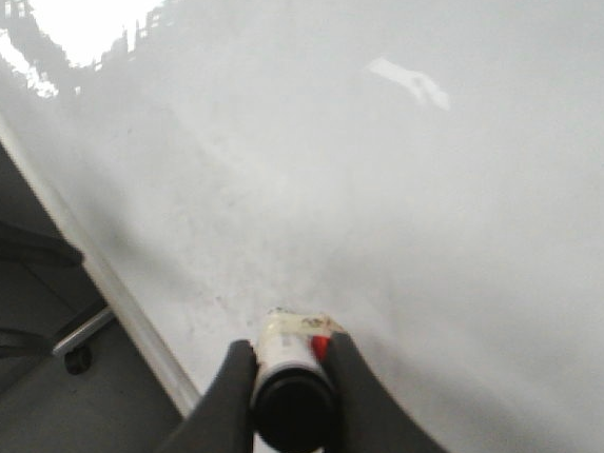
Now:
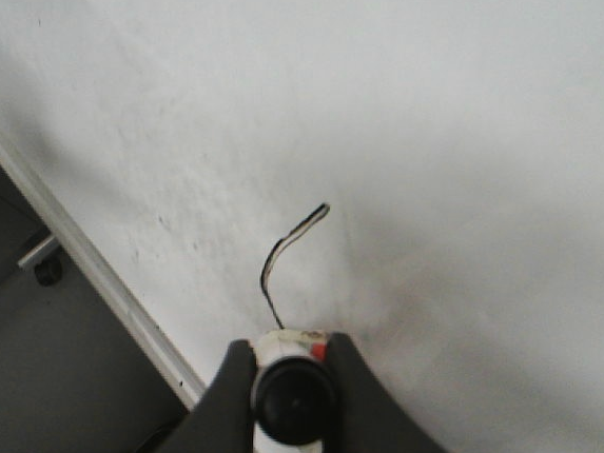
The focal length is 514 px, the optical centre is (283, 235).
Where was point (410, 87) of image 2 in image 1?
[449, 191]
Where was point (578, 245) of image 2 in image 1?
[600, 327]
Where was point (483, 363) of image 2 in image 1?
[520, 439]
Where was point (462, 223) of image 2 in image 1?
[497, 306]
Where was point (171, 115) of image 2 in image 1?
[238, 208]
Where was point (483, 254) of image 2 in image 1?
[516, 334]
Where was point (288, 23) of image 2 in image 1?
[346, 138]
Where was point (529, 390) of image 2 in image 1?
out of view
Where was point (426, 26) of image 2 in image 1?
[462, 144]
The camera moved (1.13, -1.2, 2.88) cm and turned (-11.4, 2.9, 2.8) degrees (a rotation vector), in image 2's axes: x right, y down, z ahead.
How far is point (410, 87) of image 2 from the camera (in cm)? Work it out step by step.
Same point in image 1: (449, 191)
Lens distortion: small
With the camera's turn undone = (449, 191) rotated by (11.4, -2.9, -2.8) degrees = (422, 79)
Disparity in x = 422 - 410 = 12 px
Pixels from centre = 422 - 283 = 139 px
Depth = (focal length * move right - pixels from centre * move ahead) / disparity = (514 * 1.13 - 139 * 2.88) / 12 = (580.82 - 400.32) / 12 = 180.5 / 12 = 15.0 cm
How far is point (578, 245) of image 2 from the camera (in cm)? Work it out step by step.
Same point in image 1: (600, 327)
Lens distortion: small
With the camera's turn undone = (600, 327) rotated by (11.4, -2.9, -2.8) degrees = (563, 208)
Disparity in y = 208 - 245 = -37 px
Pixels from centre = 208 - 235 = -27 px
Depth = (focal length * move down - pixels from centre * move ahead) / disparity = (514 * (-1.2) - (-27) * 2.88) / (-37) = (-616.8 - (-77.76)) / (-37) = -539.04 / (-37) = 14.6 cm
